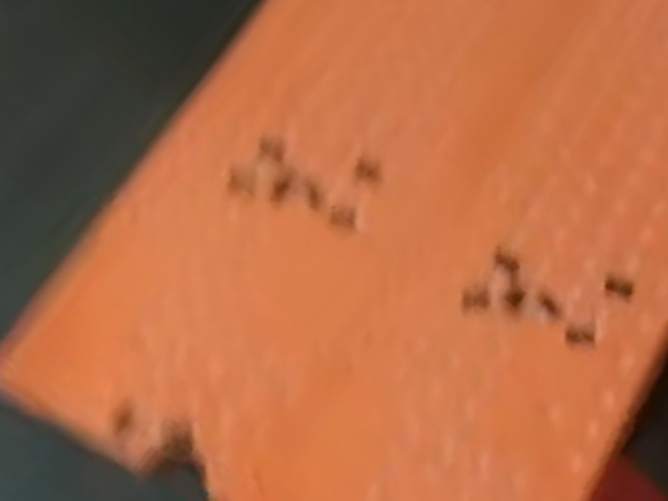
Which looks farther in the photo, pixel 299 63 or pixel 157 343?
pixel 299 63

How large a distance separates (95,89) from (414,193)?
65.4cm

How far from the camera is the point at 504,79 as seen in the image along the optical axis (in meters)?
0.761

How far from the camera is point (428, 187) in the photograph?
0.727 meters

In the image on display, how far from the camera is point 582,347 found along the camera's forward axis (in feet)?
2.228

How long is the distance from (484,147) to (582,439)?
0.171m

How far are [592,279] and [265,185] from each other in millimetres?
176

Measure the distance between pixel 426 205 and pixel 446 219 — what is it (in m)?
0.013

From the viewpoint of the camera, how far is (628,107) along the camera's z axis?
747 mm

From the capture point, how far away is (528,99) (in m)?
0.754

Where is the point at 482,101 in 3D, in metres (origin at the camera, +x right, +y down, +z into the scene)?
(0.081, -0.081, 0.755)

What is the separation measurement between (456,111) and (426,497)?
0.721ft

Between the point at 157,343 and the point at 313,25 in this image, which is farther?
the point at 313,25

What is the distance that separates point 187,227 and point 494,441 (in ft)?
0.637

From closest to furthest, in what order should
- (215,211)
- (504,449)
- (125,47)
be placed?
(504,449) < (215,211) < (125,47)

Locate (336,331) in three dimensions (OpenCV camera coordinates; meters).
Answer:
(0.001, 0.040, 0.688)

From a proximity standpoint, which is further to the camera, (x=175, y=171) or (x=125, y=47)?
(x=125, y=47)

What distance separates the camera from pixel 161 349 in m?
0.686

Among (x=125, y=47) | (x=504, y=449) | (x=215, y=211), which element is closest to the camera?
(x=504, y=449)

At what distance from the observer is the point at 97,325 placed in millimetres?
688

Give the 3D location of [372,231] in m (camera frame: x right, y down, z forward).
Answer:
(0.020, -0.010, 0.717)

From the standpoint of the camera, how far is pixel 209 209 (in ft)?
2.381

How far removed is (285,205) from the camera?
727mm
